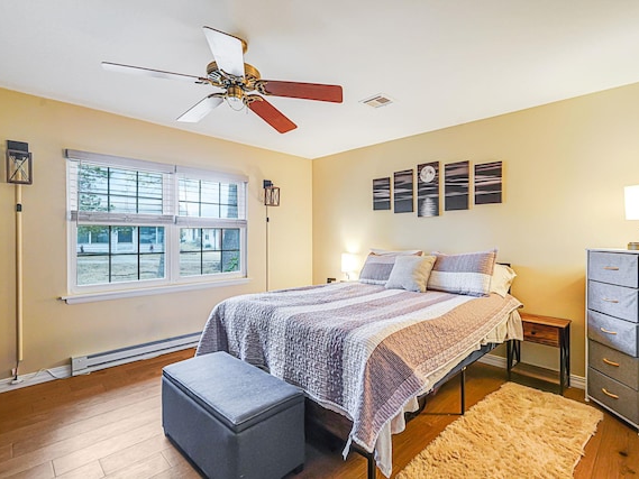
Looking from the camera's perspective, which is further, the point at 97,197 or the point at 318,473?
the point at 97,197

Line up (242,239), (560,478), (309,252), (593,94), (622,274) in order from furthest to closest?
(309,252), (242,239), (593,94), (622,274), (560,478)

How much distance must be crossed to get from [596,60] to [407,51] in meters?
1.35

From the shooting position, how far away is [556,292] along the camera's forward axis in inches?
112

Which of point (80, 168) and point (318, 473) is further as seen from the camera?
point (80, 168)

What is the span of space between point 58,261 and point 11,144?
41.3 inches

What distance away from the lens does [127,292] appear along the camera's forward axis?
3.37m

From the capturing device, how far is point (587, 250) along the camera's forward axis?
2420 millimetres

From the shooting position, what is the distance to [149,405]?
8.29ft

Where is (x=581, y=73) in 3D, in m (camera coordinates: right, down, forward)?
(1.97, -1.25, 2.35)

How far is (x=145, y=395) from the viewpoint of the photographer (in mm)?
2687

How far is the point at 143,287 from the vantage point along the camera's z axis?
138 inches

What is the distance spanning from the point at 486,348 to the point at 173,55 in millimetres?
3168

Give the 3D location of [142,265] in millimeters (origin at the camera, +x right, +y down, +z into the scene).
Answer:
(-1907, 279, 3552)

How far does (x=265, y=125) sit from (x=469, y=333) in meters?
2.87

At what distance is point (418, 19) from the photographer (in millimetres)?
1812

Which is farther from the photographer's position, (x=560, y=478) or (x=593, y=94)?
(x=593, y=94)

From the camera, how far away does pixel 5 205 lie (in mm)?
2806

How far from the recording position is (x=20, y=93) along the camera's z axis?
285cm

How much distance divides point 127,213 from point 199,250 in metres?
0.87

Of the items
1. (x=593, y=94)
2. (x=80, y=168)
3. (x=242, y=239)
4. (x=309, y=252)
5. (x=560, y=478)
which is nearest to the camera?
(x=560, y=478)

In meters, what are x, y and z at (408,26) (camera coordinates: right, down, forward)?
(0.52, -1.25, 1.87)

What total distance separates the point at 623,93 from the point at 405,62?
1854mm
